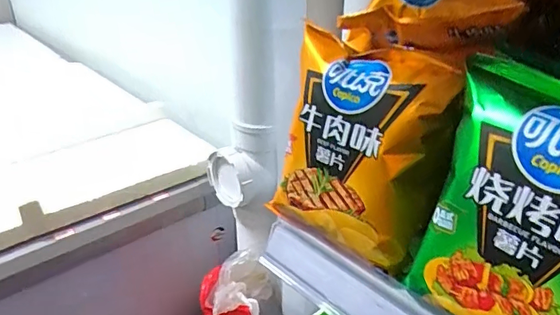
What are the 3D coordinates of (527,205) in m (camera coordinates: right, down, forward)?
(0.140, 0.027, 0.259)

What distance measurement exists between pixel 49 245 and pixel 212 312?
324 mm

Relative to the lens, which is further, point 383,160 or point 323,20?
point 323,20

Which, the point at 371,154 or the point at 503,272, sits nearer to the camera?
the point at 503,272

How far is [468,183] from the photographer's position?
0.936 ft

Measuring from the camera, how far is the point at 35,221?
822 mm

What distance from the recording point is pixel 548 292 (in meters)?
0.252

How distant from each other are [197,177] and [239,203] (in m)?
0.165

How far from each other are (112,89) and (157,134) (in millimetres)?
627

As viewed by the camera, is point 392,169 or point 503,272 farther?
point 392,169

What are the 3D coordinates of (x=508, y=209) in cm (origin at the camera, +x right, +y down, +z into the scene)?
(13.3, 3.1, 26.7)

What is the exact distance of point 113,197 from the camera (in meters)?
0.917

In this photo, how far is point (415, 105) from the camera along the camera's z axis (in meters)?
0.311

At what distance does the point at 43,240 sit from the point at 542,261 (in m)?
0.821

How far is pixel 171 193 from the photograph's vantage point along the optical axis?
0.979 m

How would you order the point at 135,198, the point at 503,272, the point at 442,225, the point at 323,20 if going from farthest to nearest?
the point at 135,198
the point at 323,20
the point at 442,225
the point at 503,272

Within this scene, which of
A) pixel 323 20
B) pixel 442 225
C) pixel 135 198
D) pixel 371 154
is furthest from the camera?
pixel 135 198

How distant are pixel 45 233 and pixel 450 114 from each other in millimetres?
770

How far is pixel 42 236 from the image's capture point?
0.826 metres

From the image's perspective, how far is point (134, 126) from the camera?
1204mm

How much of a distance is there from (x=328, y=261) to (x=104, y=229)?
25.19 inches

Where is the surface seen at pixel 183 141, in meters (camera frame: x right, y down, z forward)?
(-0.274, -0.045, 1.303)

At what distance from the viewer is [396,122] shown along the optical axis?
0.315 m
